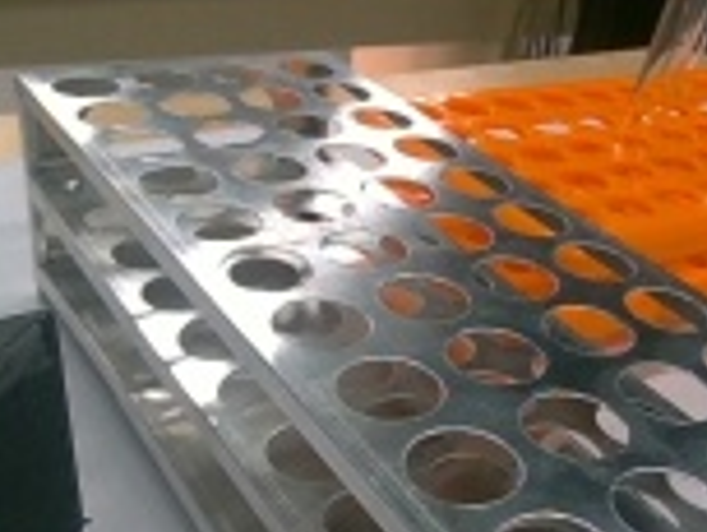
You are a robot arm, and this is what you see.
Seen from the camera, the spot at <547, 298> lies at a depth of 20.7 cm.
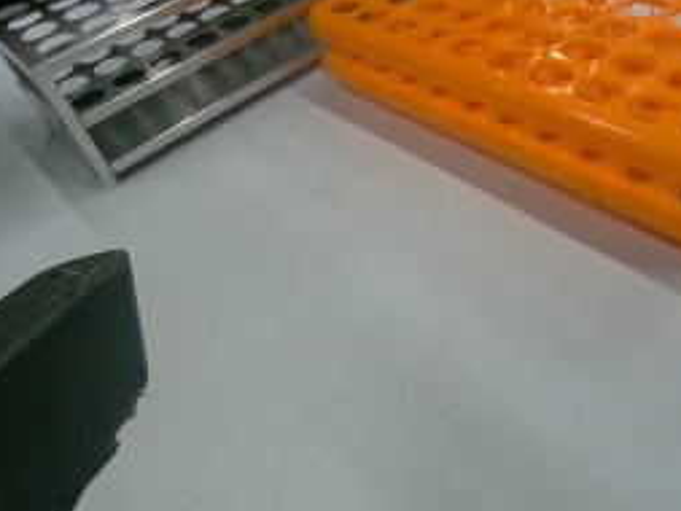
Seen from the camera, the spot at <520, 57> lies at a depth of 25.1 cm.
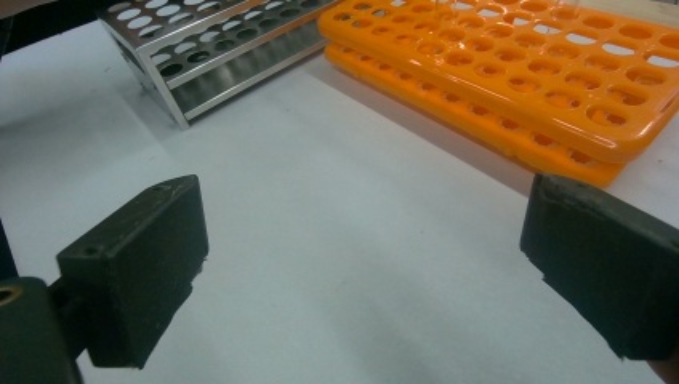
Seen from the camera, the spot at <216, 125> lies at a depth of 28.8 cm.
